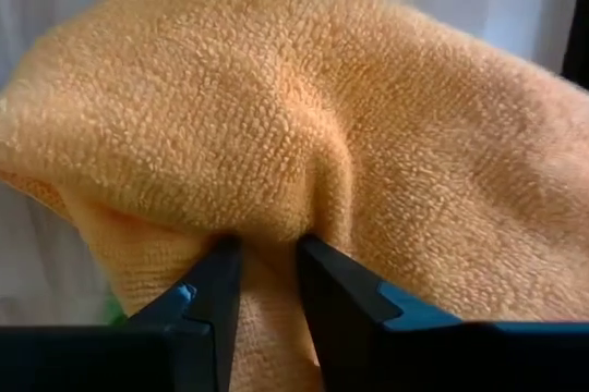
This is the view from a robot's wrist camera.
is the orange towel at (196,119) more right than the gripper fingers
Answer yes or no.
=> No
